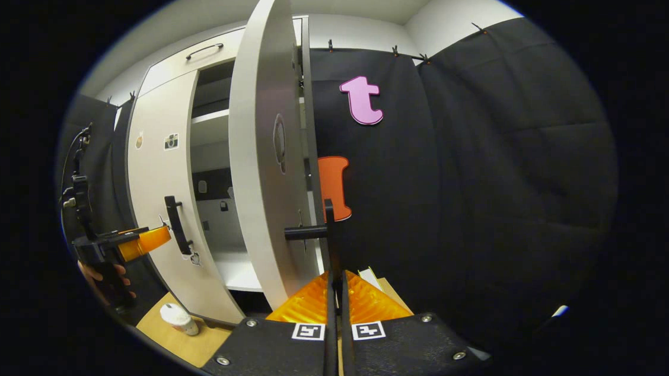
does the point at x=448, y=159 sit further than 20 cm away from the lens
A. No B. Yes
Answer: B.
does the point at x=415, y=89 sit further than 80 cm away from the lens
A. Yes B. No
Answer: B.
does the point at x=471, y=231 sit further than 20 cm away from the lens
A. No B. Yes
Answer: B.
